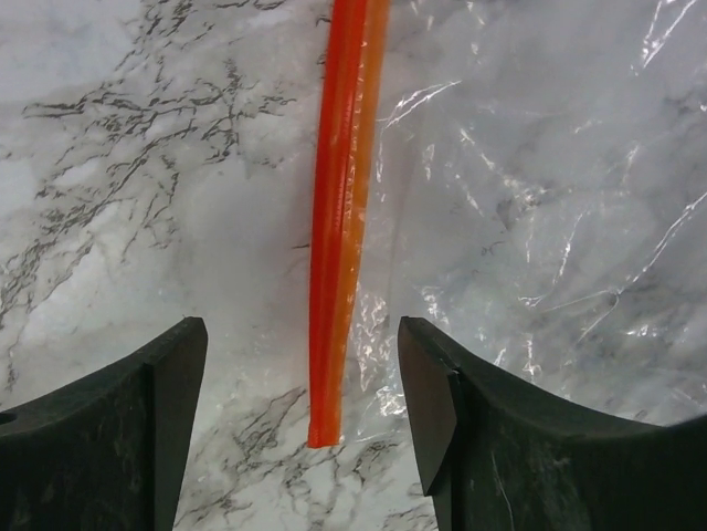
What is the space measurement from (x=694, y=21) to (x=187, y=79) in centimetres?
21.3

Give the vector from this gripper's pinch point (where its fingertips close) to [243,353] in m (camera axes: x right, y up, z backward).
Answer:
(-0.032, -0.018, -0.055)

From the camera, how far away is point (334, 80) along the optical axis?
18.3 cm

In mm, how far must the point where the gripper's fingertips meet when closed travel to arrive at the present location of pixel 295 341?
61

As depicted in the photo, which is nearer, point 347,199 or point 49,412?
point 49,412

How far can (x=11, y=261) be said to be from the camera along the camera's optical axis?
176 mm

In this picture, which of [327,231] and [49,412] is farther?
[327,231]

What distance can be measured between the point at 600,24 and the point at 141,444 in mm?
227

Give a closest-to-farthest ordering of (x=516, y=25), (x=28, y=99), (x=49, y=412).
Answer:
1. (x=49, y=412)
2. (x=28, y=99)
3. (x=516, y=25)

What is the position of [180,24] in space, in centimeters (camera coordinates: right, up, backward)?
(-6.3, 8.8, -17.1)

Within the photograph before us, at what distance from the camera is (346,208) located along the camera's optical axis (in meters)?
0.191

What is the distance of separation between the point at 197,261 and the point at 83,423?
0.410ft

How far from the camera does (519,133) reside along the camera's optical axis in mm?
207

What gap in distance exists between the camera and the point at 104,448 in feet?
0.251

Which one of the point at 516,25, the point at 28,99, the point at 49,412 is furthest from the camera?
the point at 516,25

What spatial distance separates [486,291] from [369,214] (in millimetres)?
66

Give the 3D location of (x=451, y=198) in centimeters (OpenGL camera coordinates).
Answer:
(4.1, 2.8, -20.7)

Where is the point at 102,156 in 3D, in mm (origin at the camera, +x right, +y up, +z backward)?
(-95, 41, -175)

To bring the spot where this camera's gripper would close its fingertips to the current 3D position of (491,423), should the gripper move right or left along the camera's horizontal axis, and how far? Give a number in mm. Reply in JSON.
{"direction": "right", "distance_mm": 38}

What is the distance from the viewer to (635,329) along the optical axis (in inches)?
9.50

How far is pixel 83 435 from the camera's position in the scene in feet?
0.229

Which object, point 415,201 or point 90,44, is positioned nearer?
point 90,44

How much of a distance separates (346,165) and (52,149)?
0.110 metres

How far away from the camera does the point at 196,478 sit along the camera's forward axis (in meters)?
0.211

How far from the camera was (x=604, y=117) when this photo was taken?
21.3 centimetres

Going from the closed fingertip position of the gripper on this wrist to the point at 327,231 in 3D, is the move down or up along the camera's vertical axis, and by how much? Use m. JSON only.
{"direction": "up", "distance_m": 0.033}

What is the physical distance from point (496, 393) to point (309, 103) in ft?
0.452
